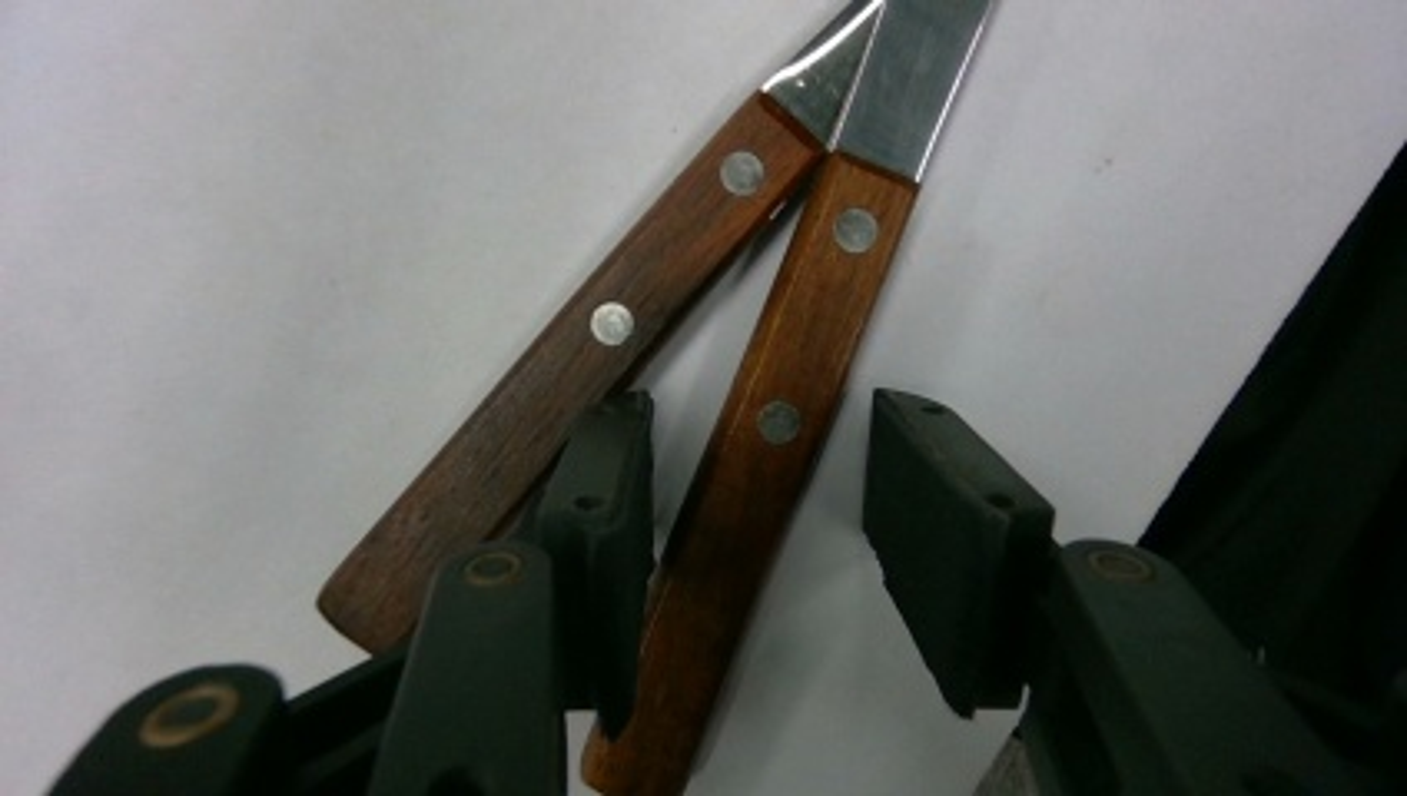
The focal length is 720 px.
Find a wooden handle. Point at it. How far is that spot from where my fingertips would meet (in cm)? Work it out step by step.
Where the fingertips would meet: at (768, 440), depth ≈ 11.2 cm
Wooden handle: at (788, 383), depth ≈ 9.8 cm
Ahead = object depth − fingertip depth = 9.8 − 11.2 = -1.4 cm
Right of the fingertips ≈ 0.1 cm
Down from the fingertips ≈ -0.9 cm
Distance = √(ahead² + right² + down²) = √((-1.4)² + 0.1² + (-0.9)²) = 1.7 cm
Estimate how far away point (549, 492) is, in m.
0.07
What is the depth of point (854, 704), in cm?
11.1
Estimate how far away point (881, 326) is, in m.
0.11
